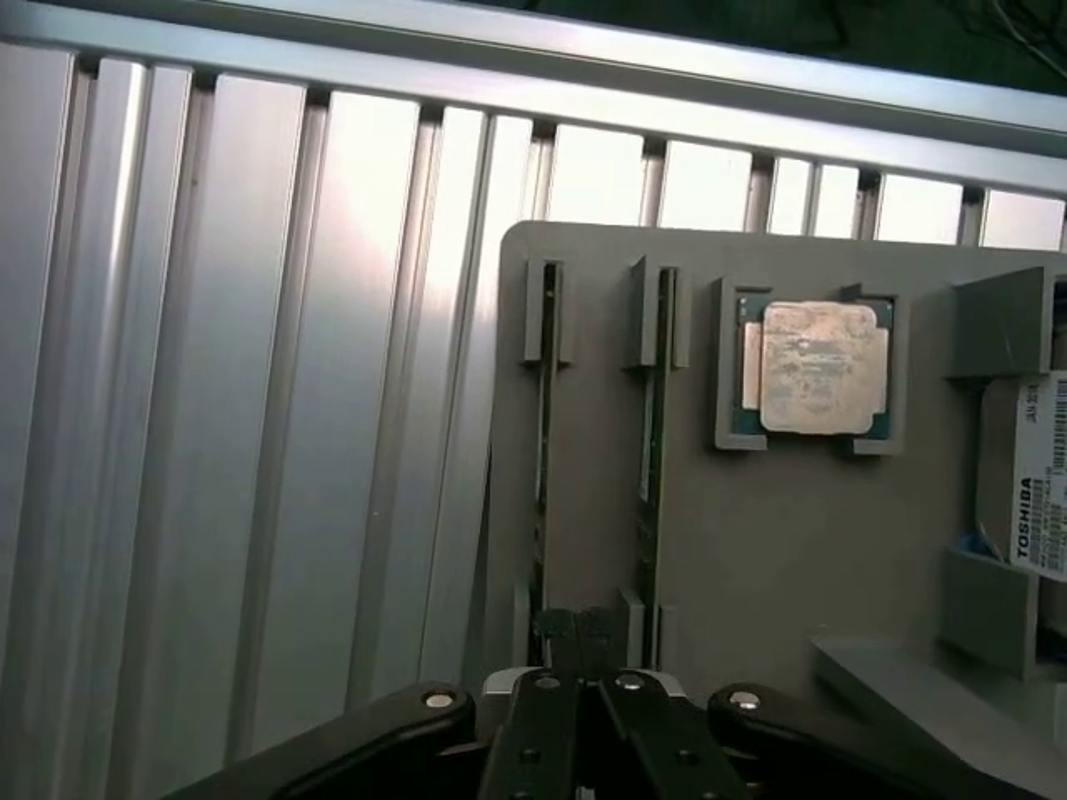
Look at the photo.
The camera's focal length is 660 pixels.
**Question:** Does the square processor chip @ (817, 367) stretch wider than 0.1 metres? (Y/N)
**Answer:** N

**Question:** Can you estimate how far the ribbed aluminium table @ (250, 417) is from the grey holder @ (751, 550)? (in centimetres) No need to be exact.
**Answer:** about 18 centimetres

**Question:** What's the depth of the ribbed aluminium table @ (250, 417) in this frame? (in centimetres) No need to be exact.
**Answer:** about 23 centimetres

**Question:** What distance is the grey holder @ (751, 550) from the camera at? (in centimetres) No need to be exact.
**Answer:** about 23 centimetres

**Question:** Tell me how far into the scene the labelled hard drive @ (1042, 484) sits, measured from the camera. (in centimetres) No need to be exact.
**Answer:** about 20 centimetres

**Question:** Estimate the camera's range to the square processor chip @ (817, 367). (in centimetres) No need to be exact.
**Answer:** about 21 centimetres

